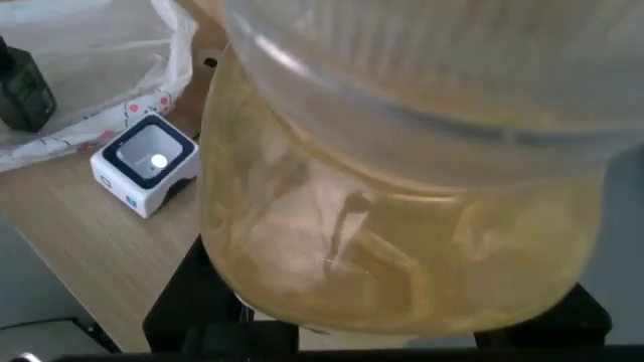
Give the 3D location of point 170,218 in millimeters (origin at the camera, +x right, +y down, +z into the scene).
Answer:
(-217, 58, 478)

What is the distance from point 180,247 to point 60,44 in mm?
363

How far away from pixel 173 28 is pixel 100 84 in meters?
0.164

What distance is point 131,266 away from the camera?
0.429m

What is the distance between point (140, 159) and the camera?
44.8 cm

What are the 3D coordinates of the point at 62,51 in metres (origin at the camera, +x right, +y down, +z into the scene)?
(-0.400, -0.198, 0.511)

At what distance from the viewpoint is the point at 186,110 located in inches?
22.73

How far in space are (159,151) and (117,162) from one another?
54 mm

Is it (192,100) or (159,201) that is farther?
(192,100)

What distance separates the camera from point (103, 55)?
1.791ft

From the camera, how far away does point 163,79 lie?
56.9cm

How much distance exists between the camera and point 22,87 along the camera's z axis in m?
0.428

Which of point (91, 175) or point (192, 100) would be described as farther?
point (192, 100)

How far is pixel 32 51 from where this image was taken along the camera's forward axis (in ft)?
1.596

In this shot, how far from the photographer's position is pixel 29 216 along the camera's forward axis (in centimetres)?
42.1

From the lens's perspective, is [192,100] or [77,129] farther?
[192,100]

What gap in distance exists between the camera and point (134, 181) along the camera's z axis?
43.0 cm

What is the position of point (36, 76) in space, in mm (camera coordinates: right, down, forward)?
(-386, -139, 447)

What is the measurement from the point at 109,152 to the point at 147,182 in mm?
67

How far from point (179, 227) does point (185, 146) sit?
118 millimetres

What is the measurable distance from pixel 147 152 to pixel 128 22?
0.762 ft
